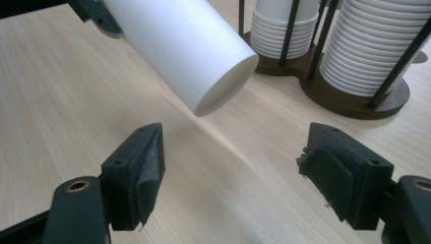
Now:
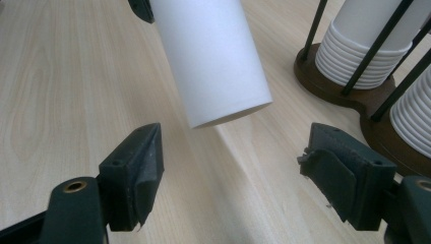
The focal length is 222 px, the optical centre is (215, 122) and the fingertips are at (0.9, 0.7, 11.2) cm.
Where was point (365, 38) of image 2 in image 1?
[282, 14]
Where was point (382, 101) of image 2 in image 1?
[310, 62]
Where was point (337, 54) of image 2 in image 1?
[266, 33]
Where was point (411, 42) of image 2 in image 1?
[317, 11]
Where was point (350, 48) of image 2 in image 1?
[273, 25]
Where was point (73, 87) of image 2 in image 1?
[24, 123]
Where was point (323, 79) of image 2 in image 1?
[262, 58]
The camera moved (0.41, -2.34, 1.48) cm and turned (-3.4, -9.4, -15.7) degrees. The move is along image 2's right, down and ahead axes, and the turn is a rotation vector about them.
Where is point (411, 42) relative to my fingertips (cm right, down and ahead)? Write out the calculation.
In image 1: (317, 11)
Lens distortion: small
Without the rotation = (317, 11) rotated by (3.4, 9.4, 15.7) degrees = (402, 23)
Parallax in y = 23 − 42 = -19 px
Pixels from centre = 23 − 122 = -99 px
Depth = (focal length × move down − pixels from centre × move ahead) ÷ parallax = (222 × (-2.34) − (-99) × 1.48) ÷ (-19) = (-519.48 − (-146.52)) ÷ (-19) = -372.96 ÷ (-19) = 19.6 cm
Right of the camera ≈ 17.5 cm
Down from the camera ≈ -7.1 cm
From the fingertips = (right, down, depth) − fingertips = (17.5, -7.1, 19.6) − (0.9, 0.7, 11.2) = (16.6, -7.8, 8.4) cm
Between the fingers? no
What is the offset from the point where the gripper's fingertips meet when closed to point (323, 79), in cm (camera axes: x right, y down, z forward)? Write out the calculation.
In image 1: (262, 58)
Lens distortion: small
Without the rotation = (262, 58) rotated by (3.4, 9.4, 15.7) degrees = (322, 61)
Parallax in y = 61 − 79 = -18 px
Pixels from centre = 61 − 122 = -61 px
Depth = (focal length × move down − pixels from centre × move ahead) ÷ parallax = (222 × (-2.34) − (-61) × 1.48) ÷ (-18) = (-519.48 − (-90.28)) ÷ (-18) = -429.2 ÷ (-18) = 23.8 cm
Right of the camera = (x − centre x) × depth ÷ focal length = (323 − 215) × 23.8 ÷ 222 = 11.6 cm
Down from the camera = (y − centre y) × depth ÷ focal length = (79 − 122) × 23.8 ÷ 222 = -4.6 cm
From the fingertips = (right, down, depth) − fingertips = (11.6, -4.6, 23.8) − (0.9, 0.7, 11.2) = (10.7, -5.3, 12.6) cm
Between the fingers? no
